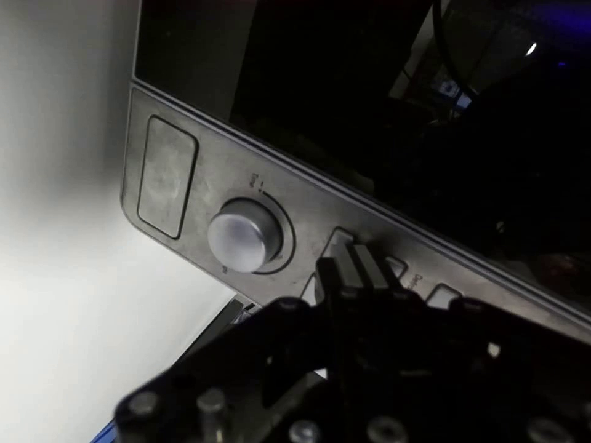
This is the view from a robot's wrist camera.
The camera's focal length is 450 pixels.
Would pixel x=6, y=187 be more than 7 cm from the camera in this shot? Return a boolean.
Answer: True
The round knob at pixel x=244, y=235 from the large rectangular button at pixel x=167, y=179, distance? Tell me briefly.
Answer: Approximately 4.7 cm.
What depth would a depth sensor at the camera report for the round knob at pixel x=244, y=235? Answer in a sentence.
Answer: That's 18.2 cm.
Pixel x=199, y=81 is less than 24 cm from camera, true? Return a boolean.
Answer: True
